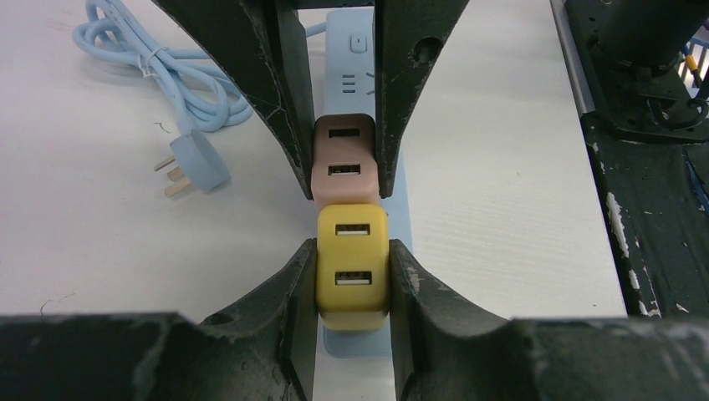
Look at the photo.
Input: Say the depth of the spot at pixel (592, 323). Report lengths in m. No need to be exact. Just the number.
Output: 0.03
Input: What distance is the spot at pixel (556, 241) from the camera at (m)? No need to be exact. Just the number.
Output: 0.22
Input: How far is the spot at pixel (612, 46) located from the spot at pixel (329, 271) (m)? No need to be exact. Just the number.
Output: 0.31
